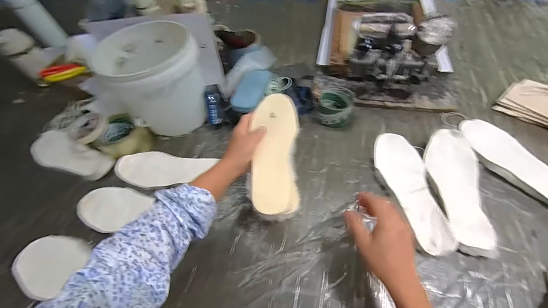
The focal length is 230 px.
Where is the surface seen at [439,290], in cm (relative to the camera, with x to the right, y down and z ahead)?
(25.8, 21.3, 36.0)

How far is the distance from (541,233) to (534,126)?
250 millimetres

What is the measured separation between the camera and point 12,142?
0.715m

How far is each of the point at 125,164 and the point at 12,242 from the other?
249 millimetres

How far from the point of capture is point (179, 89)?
20.86 inches

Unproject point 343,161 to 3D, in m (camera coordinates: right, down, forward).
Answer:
(0.155, 0.017, 0.513)

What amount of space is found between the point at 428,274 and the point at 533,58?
67.7 cm

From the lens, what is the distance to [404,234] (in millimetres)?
297

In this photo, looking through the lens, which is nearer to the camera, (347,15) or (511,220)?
(511,220)

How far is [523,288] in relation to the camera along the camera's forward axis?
0.350 m

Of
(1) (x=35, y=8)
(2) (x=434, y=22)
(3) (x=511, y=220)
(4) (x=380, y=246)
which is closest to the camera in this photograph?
(4) (x=380, y=246)

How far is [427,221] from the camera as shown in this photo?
0.404 m

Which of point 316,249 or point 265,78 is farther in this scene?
point 265,78

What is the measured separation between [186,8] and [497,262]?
2.680 ft

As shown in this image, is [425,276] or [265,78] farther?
[265,78]

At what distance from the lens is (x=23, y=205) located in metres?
0.524

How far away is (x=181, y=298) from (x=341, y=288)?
262mm

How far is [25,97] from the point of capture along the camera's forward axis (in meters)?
0.751

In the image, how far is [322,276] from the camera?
0.384 m

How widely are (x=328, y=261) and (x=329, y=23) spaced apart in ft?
2.378

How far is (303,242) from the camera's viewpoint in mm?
419

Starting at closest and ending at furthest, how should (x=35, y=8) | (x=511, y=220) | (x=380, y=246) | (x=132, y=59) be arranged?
(x=380, y=246) < (x=511, y=220) < (x=132, y=59) < (x=35, y=8)

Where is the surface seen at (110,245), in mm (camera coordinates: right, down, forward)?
(-193, 108, 272)
